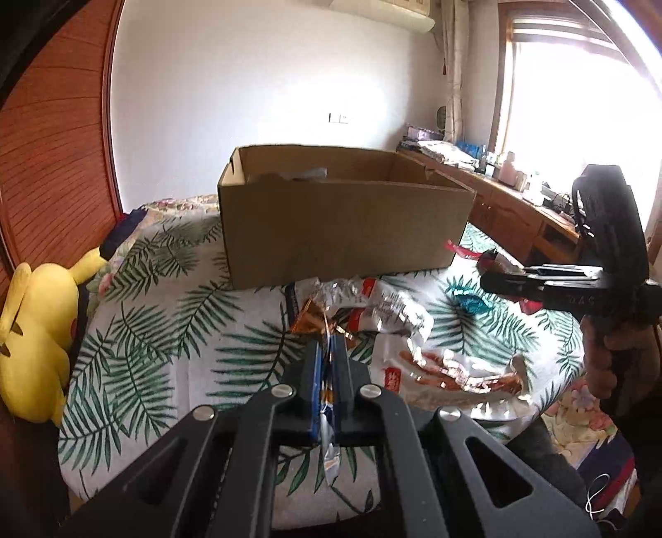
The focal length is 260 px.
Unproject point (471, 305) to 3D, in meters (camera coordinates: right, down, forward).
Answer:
(0.166, 0.035, 0.263)

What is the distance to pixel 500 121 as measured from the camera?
1.319 metres

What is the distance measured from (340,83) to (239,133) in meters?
0.896

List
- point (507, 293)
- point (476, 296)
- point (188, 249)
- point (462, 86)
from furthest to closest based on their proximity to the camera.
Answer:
point (462, 86) > point (188, 249) > point (476, 296) > point (507, 293)

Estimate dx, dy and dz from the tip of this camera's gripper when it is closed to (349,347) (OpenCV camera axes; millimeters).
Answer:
(18, 30, 91)

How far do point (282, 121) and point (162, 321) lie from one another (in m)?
1.940

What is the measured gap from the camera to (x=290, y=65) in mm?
1422

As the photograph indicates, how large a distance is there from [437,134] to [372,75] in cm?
74.7

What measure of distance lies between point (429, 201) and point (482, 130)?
6.426 feet

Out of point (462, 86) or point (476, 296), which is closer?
point (476, 296)

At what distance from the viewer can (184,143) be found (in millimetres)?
1534

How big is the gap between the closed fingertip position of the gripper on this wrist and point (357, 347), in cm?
10.2

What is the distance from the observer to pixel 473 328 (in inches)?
9.92

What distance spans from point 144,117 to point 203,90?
0.512m

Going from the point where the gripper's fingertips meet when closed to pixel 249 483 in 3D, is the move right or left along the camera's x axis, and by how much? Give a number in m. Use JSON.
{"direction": "left", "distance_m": 0.017}

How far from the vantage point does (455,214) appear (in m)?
0.286

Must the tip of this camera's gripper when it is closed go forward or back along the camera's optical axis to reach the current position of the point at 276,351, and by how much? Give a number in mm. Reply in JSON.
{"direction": "forward", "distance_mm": 82}

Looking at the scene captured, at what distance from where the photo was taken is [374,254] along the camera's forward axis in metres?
0.291

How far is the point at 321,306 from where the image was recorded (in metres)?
0.244

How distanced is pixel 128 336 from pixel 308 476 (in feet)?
0.698

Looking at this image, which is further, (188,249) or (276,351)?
(188,249)

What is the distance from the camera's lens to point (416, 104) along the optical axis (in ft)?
6.055

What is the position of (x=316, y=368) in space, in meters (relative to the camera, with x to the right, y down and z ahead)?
(-0.005, 0.035, 0.091)

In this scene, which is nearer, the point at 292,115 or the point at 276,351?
the point at 276,351

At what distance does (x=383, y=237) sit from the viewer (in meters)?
0.278

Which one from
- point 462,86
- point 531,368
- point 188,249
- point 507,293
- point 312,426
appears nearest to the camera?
point 312,426

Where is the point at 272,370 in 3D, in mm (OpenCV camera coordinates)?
(-47, 78, 195)
